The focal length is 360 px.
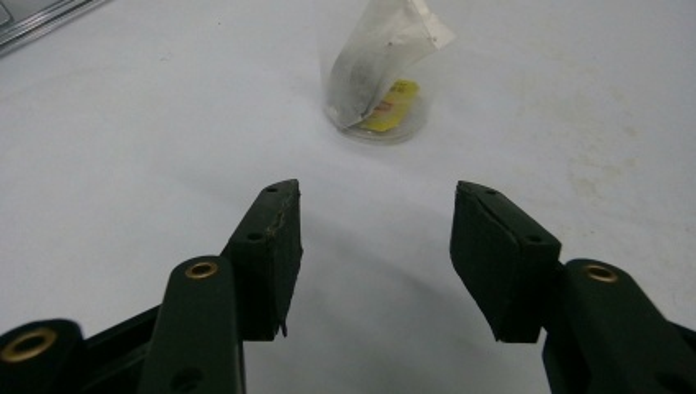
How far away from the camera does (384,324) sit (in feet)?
0.365

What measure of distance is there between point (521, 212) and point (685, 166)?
0.143 meters

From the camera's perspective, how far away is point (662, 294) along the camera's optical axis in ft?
0.398

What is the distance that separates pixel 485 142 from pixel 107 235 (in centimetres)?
15.6

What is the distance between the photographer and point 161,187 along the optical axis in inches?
5.42

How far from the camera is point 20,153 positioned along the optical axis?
0.473ft

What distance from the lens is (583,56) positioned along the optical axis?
0.208m

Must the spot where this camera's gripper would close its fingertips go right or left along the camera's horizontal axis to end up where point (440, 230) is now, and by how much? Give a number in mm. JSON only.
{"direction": "right", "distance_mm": 26}

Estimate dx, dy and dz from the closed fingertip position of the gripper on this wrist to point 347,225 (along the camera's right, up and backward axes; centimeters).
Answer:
(-0.9, -0.4, -1.9)

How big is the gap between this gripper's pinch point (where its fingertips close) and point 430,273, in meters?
0.030

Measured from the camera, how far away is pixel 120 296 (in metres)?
0.112

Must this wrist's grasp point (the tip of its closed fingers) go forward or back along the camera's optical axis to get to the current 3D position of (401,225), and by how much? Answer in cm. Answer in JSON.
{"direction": "forward", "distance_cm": 2.0}

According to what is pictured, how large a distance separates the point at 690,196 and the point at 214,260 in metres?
0.187

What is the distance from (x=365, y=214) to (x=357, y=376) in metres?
0.056

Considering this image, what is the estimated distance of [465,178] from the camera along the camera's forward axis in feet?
0.485

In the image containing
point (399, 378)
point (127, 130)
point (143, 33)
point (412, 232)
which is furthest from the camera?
point (143, 33)

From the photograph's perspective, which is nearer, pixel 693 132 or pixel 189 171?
pixel 189 171

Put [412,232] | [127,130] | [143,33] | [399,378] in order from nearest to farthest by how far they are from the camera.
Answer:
[399,378] < [412,232] < [127,130] < [143,33]

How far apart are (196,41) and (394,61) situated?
12.6 cm

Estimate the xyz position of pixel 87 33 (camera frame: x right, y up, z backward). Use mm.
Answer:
(-144, 91, -197)

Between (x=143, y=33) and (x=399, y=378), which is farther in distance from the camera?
(x=143, y=33)

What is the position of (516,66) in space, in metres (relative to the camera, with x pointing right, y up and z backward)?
(0.094, 0.073, -0.198)

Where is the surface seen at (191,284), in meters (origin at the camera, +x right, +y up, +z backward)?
(-0.027, -0.015, -0.062)

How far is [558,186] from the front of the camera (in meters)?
0.148

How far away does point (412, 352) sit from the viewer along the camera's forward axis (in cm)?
10.7

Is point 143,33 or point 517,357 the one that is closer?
point 517,357

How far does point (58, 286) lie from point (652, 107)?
27.0cm
